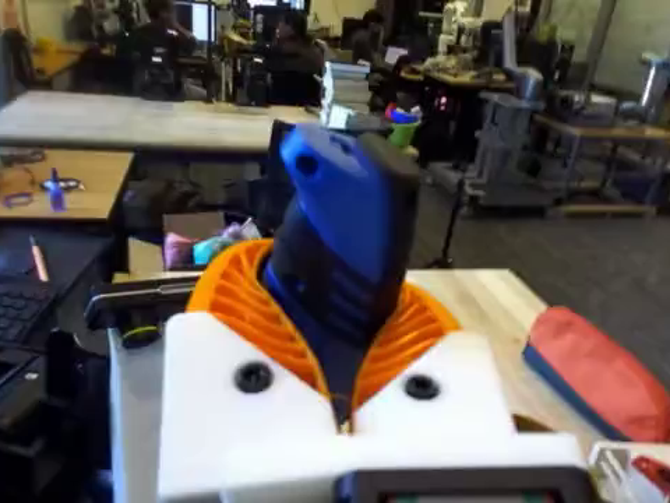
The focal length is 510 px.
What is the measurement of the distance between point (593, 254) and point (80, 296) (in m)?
3.606

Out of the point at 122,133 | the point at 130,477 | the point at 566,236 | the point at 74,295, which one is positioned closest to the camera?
the point at 130,477

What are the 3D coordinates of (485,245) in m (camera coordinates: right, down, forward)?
(1.049, -0.045, 3.570)

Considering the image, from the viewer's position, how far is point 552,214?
166.79 inches

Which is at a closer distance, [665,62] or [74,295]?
[74,295]

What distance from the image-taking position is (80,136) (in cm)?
204.9

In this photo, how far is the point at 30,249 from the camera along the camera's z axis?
0.860 metres

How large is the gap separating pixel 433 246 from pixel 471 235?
52.9 cm

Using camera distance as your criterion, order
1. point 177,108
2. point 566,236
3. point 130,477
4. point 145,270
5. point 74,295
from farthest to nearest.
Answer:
point 566,236 > point 177,108 > point 145,270 > point 74,295 > point 130,477

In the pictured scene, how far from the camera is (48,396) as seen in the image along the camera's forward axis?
0.312 metres

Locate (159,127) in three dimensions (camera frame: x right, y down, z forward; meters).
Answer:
(-0.796, -0.563, 2.313)

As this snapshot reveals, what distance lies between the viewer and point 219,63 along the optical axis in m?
3.599

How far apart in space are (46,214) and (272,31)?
3295mm

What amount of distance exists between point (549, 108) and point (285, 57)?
237.8cm

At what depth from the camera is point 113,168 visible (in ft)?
5.574

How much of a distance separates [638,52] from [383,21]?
2.634 m

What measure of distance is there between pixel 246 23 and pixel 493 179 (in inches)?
96.77

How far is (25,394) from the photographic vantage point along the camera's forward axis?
12.56 inches

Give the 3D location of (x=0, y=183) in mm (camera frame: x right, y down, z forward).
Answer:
(-967, -196, 1472)

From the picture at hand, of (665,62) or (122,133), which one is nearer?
(122,133)

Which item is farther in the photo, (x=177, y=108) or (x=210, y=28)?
(x=210, y=28)

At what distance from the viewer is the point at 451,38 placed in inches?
196.08

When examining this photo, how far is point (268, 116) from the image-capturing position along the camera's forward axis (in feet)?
9.131
